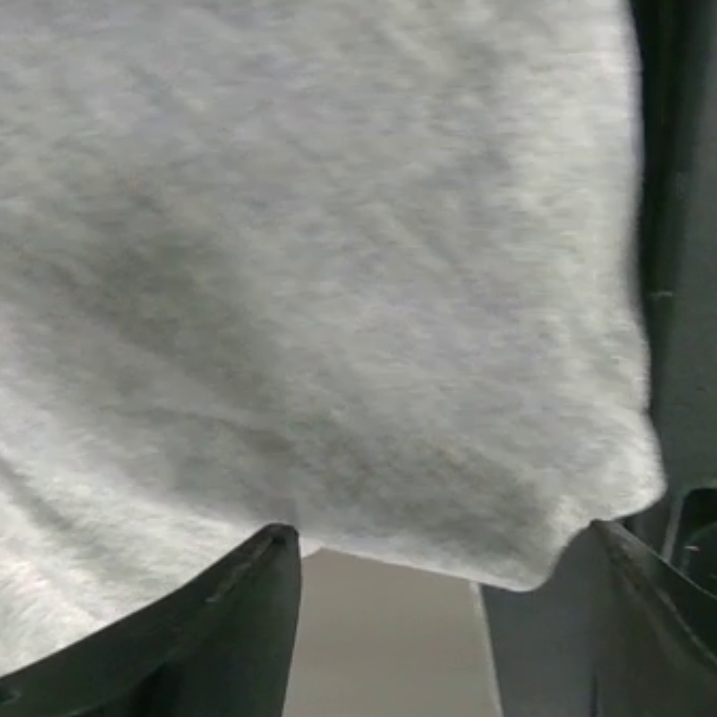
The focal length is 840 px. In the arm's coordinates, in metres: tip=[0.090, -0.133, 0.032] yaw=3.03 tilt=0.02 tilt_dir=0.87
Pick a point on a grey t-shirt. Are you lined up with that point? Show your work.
Grey t-shirt: at (163, 237)
Where the gripper would land: (439, 511)
Offset right in the image ≈ -0.041 m
Offset up in the image ≈ 0.052 m
Image right, in the arm's axes = (cos(yaw), sin(yaw)) = (cos(3.03), sin(3.03)) = (-0.994, 0.111)
Image up, in the arm's axes = (-sin(yaw), cos(yaw)) = (-0.111, -0.994)
Move = offset right · image right + offset up · image up = -0.041 · (-0.994, 0.111) + 0.052 · (-0.111, -0.994) = (0.035, -0.056) m
New position = tip + move = (0.090, -0.133) + (0.035, -0.056) = (0.125, -0.189) m
Distance to move = √(0.035² + (-0.056)²) = 0.066 m
Lined up (within 0.02 m)? 0.066 ≥ 0.02, so no
